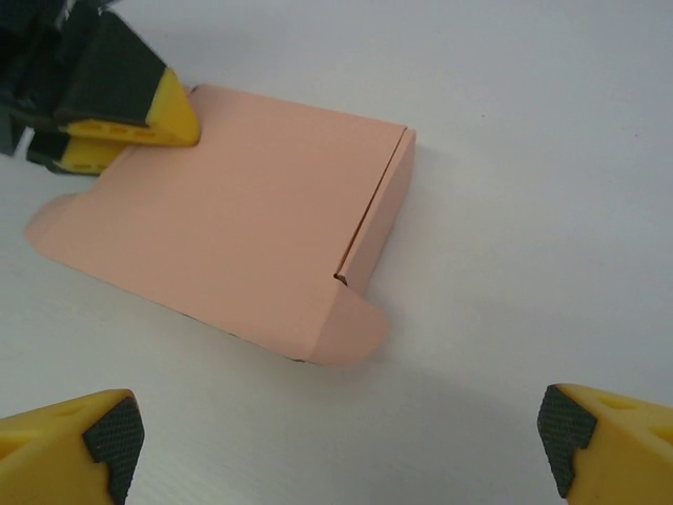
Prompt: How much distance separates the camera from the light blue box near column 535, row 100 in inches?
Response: I'd need a view that shows the light blue box, and this one doesn't.

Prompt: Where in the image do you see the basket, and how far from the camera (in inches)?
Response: I don't see any basket in this image.

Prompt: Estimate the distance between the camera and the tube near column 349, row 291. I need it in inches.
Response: I don't see any tube in this image.

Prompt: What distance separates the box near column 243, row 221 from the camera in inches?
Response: 7.7 in, roughly.

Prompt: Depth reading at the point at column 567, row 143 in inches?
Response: Somewhere near 10.7 in.

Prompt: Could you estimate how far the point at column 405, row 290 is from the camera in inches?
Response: Roughly 8.6 in from the viewpoint.

